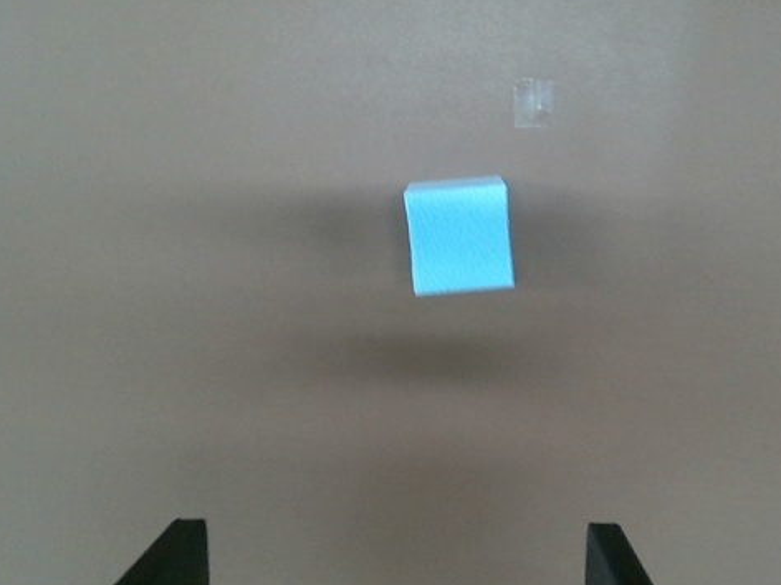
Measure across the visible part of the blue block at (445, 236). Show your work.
True size ≈ 5.7 cm
Edge pixels: (410, 239), (508, 232)
Apparent size = √((508 - 410)² + (239 - 232)²) = 98 px
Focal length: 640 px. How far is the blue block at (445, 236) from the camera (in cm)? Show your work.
Distance = focal length × true size / apparent size = 640 × 5.7 / 98 = 37.2 cm
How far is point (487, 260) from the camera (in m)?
0.377
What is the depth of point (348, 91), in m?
0.413
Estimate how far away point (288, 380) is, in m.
0.464
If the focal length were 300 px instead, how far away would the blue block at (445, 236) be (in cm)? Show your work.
Distance = focal length × true size / apparent size = 300 × 5.7 / 98 = 17.4 cm
